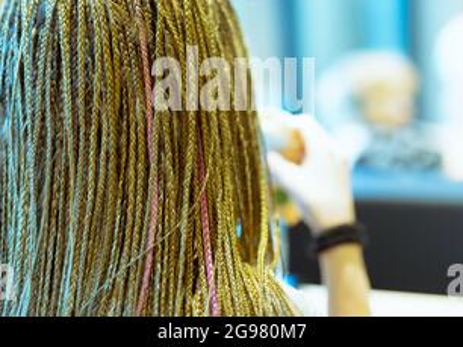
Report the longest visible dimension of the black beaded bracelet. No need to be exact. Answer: 7 centimetres.
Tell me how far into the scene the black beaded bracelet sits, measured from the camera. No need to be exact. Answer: 150 centimetres.
